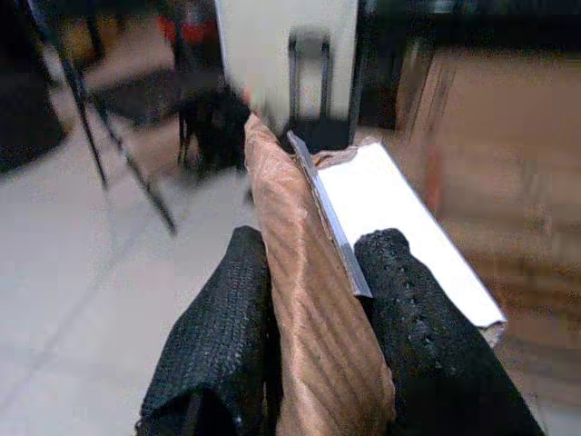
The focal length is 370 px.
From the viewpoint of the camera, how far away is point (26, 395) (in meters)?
0.799

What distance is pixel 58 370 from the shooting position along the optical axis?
83.4cm

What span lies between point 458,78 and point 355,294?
24.15 inches

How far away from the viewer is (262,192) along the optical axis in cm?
9.0

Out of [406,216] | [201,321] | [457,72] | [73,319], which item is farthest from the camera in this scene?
[73,319]

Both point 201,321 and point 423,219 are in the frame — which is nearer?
point 201,321

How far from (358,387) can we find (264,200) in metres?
0.045

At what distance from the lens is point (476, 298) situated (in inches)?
4.03

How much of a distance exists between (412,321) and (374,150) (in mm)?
115

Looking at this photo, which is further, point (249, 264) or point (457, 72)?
point (457, 72)

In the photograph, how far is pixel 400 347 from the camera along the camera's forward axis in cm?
6.0

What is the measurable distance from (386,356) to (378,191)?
90 millimetres

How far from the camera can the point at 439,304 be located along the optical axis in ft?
0.208

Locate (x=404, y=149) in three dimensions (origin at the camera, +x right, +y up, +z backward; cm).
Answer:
(20.5, 11.7, -65.6)

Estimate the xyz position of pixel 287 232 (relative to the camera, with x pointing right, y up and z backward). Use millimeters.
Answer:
(-1, -4, -75)

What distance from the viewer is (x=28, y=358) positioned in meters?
0.854

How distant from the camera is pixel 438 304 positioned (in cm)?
6.3

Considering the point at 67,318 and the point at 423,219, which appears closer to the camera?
the point at 423,219

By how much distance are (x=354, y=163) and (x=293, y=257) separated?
0.094m

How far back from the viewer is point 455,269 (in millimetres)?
114

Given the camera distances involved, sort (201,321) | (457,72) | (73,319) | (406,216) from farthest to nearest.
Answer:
(73,319)
(457,72)
(406,216)
(201,321)

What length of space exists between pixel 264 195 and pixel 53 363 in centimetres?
99.6

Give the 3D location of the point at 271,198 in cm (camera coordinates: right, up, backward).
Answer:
(-0.4, 0.4, -8.4)
